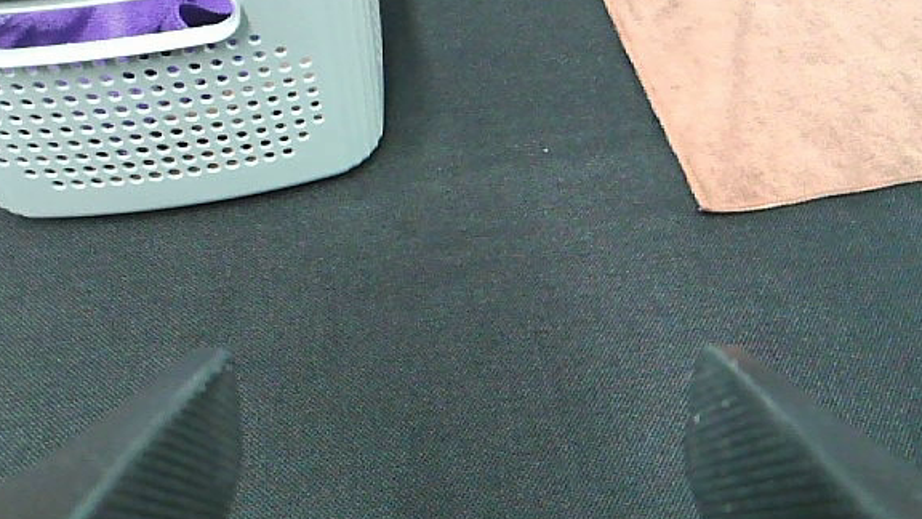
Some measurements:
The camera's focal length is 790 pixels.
Q1. Teleop check — nudging the hand 40cm forward, would it still be short of the grey basket at [272, 58]? Return a boolean.
A1. False

Q2. How far left or right of the fingertips is the grey basket at [272, 58]? No need to be exact.
A2. The left-right offset of the grey basket at [272, 58] with respect to the end effector is 9cm to the left.

